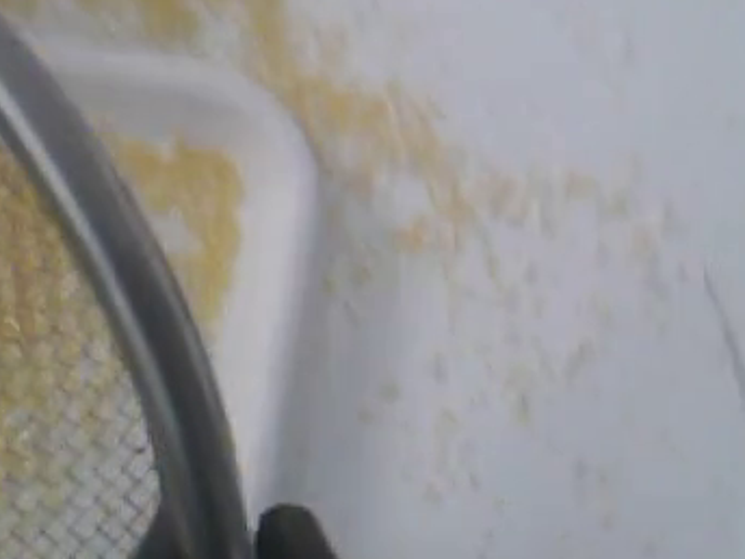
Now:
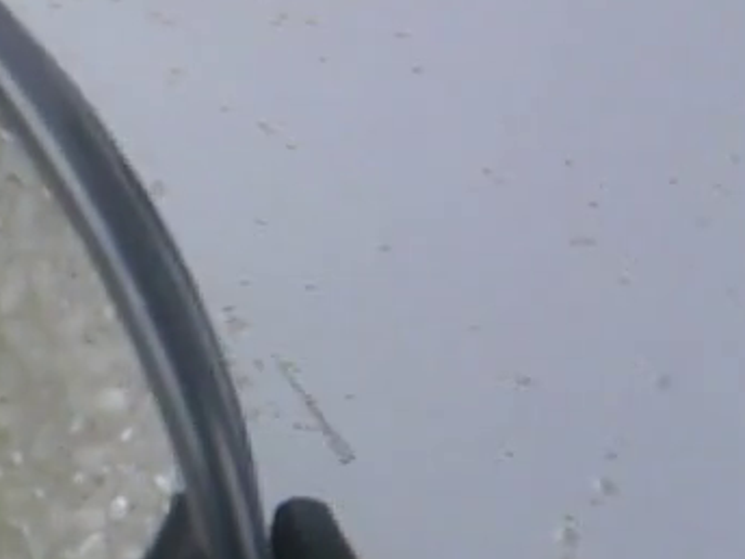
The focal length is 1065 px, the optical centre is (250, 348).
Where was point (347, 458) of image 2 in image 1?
out of view
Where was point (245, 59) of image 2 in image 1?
out of view
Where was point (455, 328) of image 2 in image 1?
out of view
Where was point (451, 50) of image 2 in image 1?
out of view
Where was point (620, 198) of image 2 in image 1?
out of view
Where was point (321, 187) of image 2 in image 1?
out of view
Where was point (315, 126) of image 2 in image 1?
out of view
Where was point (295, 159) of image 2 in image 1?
out of view
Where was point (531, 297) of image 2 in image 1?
out of view
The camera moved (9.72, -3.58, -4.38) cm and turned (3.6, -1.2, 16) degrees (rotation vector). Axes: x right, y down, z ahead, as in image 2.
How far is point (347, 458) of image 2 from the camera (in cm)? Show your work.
Match in image 1: out of view, so can't triangulate
Estimated depth ≈ 29.7 cm
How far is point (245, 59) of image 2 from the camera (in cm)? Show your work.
Match in image 1: out of view, so can't triangulate
Estimated depth ≈ 31.2 cm
